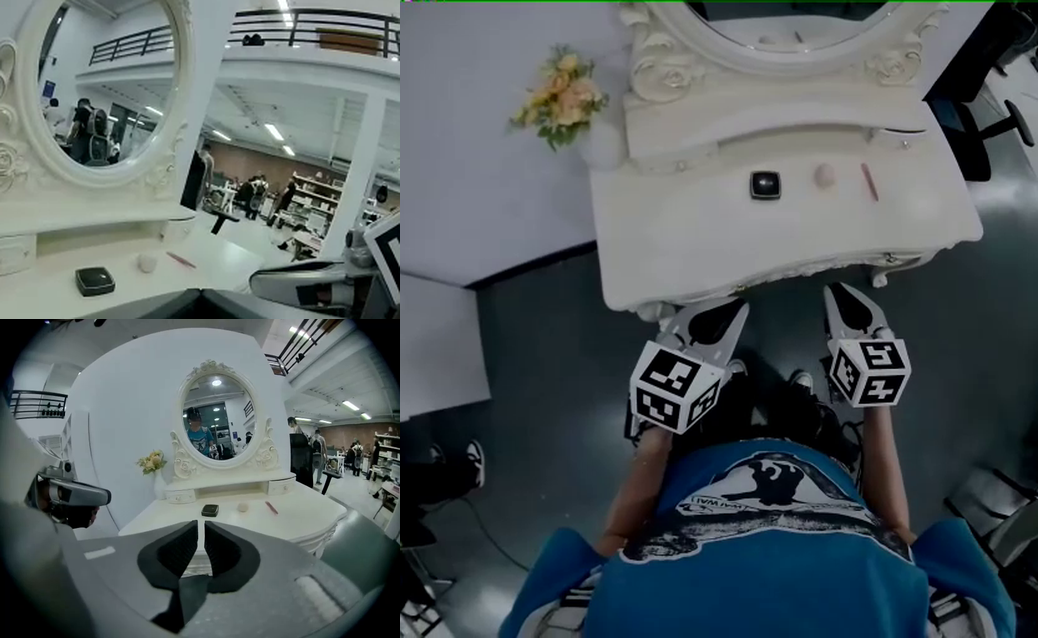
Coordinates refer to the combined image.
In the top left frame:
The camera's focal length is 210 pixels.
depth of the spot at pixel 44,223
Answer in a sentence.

Seen from the camera, the spot at pixel 44,223 lies at a depth of 34.0 cm.

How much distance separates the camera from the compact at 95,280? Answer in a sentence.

The estimated depth of the compact at 95,280 from the camera is 32.4 cm.

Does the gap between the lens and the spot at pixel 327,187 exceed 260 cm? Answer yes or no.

yes

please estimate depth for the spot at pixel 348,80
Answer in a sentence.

Seen from the camera, the spot at pixel 348,80 lies at a depth of 213.0 cm.

